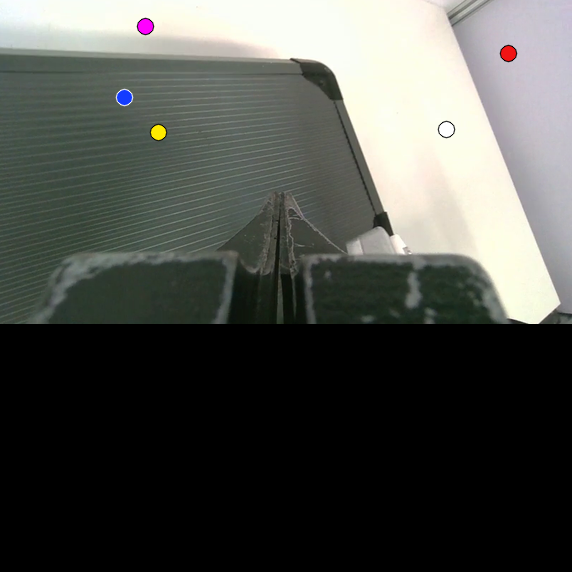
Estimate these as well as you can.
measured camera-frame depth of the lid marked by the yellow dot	19.8 centimetres
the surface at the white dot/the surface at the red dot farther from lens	The surface at the red dot
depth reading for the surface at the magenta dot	31.8 centimetres
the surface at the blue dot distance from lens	19.3 centimetres
